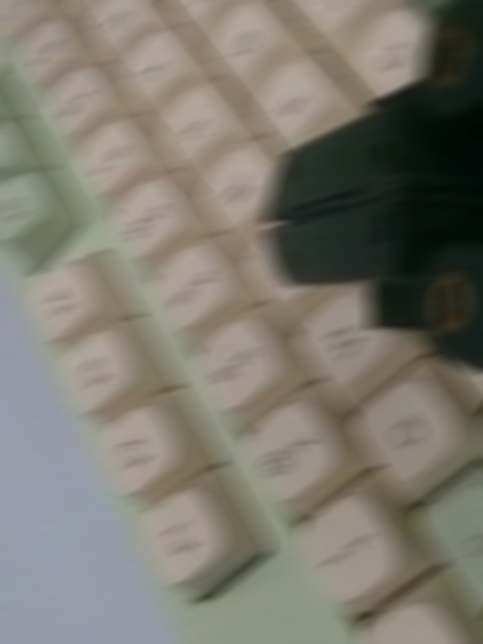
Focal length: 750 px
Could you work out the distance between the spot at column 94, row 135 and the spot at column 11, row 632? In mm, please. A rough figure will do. 145 millimeters
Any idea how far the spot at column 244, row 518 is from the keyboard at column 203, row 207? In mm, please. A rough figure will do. 61 millimeters
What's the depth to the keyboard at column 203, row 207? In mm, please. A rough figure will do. 151 millimeters
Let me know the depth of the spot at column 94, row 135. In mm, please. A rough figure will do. 169 millimeters
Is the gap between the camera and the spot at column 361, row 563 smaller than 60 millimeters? No
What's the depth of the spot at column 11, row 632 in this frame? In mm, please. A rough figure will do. 221 millimeters
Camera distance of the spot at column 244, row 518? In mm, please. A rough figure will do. 136 millimeters
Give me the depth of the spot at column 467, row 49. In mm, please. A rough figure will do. 65 millimeters
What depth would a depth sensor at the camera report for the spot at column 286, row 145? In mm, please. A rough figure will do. 140 millimeters
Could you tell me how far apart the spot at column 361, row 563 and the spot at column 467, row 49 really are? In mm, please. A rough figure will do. 81 millimeters
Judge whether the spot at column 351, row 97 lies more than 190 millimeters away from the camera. No
